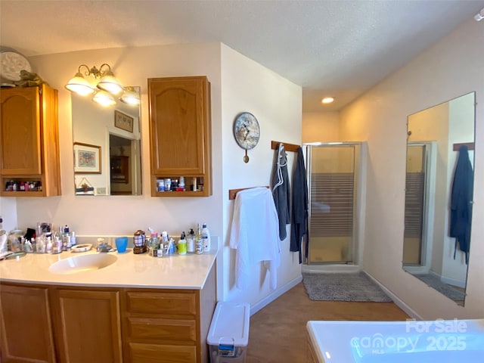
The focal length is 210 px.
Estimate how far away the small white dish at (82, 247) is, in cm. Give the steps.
Endpoints: (70, 249), (92, 247)
True size ≈ 17.7 cm
Size in pixels = √((92 - 70)² + (249 - 247)²) = 22 px
Distance = focal length × true size / size in pixels = 210 × 17.7 / 22 = 169.0 cm
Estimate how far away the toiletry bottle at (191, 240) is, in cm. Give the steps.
Endpoints: (191, 228), (191, 253)
True size ≈ 19.8 cm
Size in pixels = 253 - 228 = 25 px
Distance = focal length × true size / size in pixels = 210 × 19.8 / 25 = 166.3 cm
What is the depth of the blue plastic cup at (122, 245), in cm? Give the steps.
Endpoints: (121, 236), (121, 253)
True size ≈ 13.4 cm
Size in pixels = 253 - 236 = 17 px
Distance = focal length × true size / size in pixels = 210 × 13.4 / 17 = 165.5 cm
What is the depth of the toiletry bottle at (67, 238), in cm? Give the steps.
Endpoints: (65, 224), (67, 250)
True size ≈ 21.2 cm
Size in pixels = √((67 - 65)² + (250 - 224)²) = 26 px
Distance = focal length × true size / size in pixels = 210 × 21.2 / 26 = 171.2 cm
